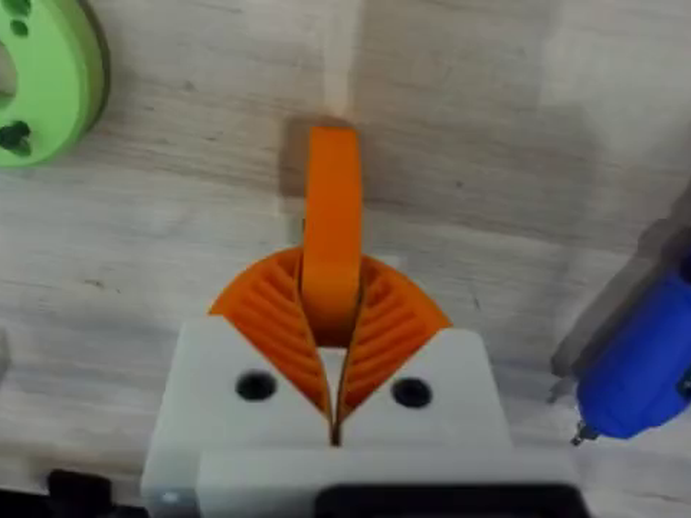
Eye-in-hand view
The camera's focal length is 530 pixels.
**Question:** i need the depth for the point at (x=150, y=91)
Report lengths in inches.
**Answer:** 8.4 inches.

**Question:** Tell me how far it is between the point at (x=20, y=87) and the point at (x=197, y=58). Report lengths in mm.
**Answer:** 66 millimeters.

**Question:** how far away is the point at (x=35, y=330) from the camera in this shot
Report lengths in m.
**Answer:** 0.299 meters.

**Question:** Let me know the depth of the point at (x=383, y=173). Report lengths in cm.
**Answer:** 23.8 centimeters.

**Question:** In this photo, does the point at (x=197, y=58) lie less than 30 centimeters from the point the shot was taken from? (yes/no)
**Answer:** Yes.

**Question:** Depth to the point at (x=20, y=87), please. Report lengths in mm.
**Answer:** 191 millimeters.

